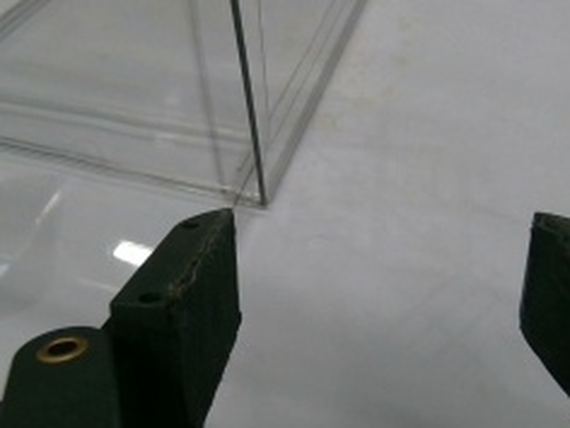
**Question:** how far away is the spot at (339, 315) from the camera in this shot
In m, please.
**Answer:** 0.145

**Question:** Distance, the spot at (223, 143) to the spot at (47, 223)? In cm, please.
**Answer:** 6.4

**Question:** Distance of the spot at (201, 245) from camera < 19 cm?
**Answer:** yes

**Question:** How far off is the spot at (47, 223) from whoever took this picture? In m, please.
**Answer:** 0.175

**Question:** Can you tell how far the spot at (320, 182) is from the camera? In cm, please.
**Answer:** 17.8

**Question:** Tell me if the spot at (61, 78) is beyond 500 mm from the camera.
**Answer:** no

